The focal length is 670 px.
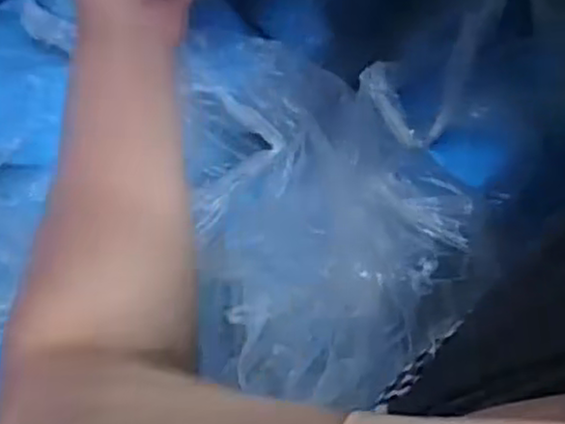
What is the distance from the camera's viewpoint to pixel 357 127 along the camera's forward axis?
0.575m

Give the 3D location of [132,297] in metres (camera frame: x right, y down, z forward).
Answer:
(-0.074, 0.042, 0.370)

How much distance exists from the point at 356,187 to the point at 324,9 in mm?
194

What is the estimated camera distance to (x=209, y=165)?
2.026ft

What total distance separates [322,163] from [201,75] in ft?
0.460

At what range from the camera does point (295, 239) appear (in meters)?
0.583

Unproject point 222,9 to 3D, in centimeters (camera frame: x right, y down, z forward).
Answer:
(-5.4, -19.4, 63.7)

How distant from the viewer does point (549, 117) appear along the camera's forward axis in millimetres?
609

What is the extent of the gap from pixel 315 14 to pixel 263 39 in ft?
0.186

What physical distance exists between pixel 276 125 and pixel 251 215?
0.296 ft

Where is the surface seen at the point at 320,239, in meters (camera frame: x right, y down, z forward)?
(0.035, 0.021, 0.575)

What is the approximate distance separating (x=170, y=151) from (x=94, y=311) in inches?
4.66

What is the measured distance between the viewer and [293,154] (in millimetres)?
592

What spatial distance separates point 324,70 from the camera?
0.632 meters

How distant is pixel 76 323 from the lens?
0.349 metres

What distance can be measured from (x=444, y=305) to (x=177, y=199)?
226 mm

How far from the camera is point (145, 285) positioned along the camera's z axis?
0.379 m

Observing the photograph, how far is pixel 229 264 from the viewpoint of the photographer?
0.595 metres
